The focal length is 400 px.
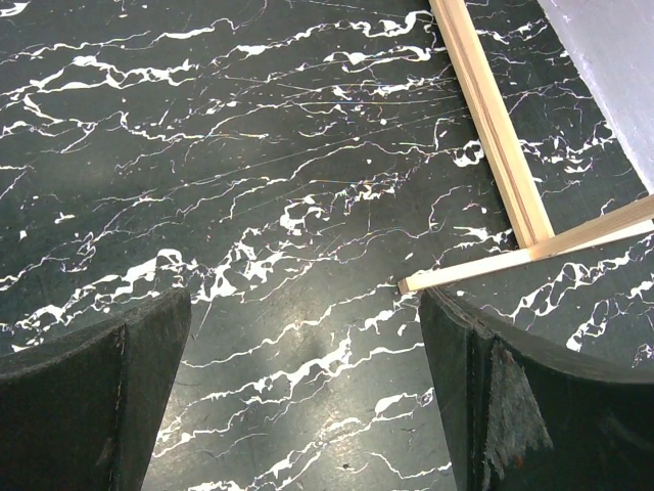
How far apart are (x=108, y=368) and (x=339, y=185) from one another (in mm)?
318

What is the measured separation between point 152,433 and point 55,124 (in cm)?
36.3

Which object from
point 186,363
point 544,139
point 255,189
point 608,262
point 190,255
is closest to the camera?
point 186,363

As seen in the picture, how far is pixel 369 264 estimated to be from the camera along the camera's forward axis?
1.227 feet

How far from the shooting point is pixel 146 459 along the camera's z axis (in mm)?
112

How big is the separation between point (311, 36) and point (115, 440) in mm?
434

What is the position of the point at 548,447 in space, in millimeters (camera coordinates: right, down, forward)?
(38, 34, 68)

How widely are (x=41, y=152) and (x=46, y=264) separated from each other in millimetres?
104

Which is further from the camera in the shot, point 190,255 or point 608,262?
point 608,262

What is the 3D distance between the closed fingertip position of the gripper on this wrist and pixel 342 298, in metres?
0.216

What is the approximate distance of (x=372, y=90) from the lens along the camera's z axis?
16.61 inches

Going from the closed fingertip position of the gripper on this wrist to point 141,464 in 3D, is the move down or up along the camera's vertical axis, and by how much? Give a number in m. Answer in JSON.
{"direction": "down", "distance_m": 0.042}

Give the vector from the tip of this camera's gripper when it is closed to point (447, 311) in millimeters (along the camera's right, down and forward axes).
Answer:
(43, 2, -30)

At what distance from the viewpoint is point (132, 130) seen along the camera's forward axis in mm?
376

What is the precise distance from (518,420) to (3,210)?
418mm

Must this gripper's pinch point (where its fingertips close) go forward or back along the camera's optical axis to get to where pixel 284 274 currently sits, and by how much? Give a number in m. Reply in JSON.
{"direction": "forward", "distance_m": 0.211}

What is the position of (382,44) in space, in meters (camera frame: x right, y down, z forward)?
(0.060, -0.225, 0.439)

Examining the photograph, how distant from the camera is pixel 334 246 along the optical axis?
0.374m

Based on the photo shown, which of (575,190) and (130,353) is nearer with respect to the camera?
(130,353)

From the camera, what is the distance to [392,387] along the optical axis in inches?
13.74

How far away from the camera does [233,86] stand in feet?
1.317

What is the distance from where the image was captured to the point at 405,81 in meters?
0.430

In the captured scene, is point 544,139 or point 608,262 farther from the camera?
point 544,139

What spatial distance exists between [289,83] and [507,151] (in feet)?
0.744

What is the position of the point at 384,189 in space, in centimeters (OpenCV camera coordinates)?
(5.6, -5.8, 39.5)

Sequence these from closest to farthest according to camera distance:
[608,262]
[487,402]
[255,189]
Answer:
[487,402]
[255,189]
[608,262]

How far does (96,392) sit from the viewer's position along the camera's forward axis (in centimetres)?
8.6
